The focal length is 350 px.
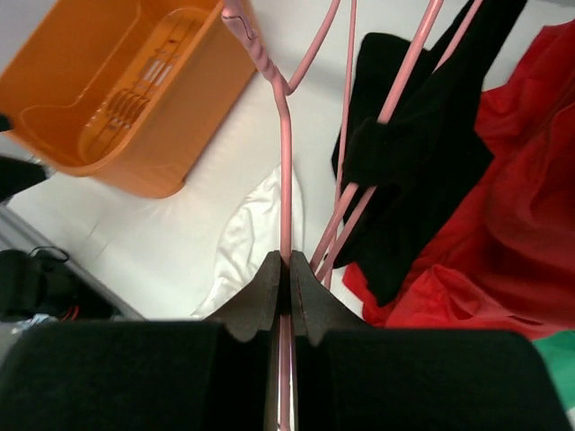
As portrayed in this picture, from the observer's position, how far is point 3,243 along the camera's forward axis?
62.0 cm

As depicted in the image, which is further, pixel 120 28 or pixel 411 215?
pixel 120 28

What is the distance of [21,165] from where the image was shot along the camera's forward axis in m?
0.255

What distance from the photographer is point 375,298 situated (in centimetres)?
43.5

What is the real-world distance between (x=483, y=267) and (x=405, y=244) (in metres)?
0.090

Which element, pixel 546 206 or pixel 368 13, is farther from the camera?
pixel 368 13

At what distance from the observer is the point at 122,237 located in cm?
57.2

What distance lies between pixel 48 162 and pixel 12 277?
0.507 ft

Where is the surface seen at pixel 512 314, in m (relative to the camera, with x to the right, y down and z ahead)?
(0.171, 0.072, 0.265)

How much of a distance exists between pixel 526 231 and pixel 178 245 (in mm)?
452

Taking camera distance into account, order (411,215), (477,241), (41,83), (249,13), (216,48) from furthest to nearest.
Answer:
(41,83) > (249,13) > (216,48) > (411,215) > (477,241)

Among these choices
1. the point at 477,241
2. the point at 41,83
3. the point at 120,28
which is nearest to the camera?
the point at 477,241

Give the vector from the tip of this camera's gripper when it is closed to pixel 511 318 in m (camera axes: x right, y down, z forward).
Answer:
(0.186, 0.064, 0.138)

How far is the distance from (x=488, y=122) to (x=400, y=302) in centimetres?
26.2

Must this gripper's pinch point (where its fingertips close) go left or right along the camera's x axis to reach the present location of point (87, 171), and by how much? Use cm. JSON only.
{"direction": "left", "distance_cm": 23.5}

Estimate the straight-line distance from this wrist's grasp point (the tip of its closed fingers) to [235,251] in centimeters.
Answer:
37.6

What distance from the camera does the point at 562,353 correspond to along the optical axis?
34.0cm

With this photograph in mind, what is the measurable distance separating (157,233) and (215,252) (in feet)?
0.353

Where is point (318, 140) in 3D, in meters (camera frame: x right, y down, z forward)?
(0.046, -0.122, 0.536)

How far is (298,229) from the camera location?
503mm

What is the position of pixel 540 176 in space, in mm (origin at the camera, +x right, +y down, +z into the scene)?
(222, -38, 305)

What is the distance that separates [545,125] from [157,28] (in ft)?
2.124

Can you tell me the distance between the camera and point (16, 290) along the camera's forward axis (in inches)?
17.12

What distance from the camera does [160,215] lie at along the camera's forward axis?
22.27 inches

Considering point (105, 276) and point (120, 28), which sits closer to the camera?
point (105, 276)

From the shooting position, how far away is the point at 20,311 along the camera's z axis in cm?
44.2

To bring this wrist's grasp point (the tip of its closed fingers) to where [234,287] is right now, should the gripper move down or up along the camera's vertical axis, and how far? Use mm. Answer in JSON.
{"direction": "down", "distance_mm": 79}
